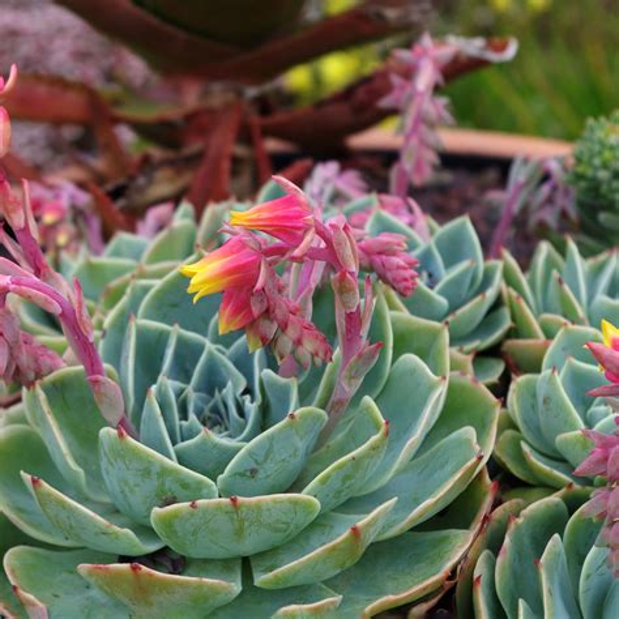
Of the curled flower tip at (280, 216) and the echeveria rosette at (453, 289), which has the smaller depth?

That's the curled flower tip.

The pink stem at (506, 221) is how far from the camera in cm? A rough figure will do.

I'd estimate 56 centimetres.

